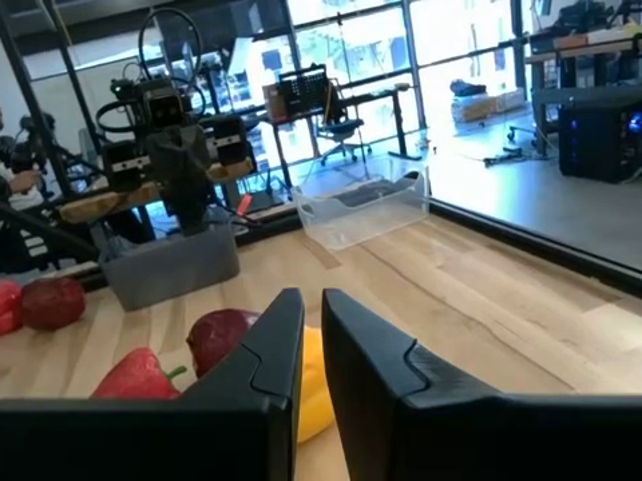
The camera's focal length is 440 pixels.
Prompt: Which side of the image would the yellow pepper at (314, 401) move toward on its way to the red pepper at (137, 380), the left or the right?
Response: Left.

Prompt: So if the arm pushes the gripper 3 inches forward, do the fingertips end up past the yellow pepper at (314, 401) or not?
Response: No.

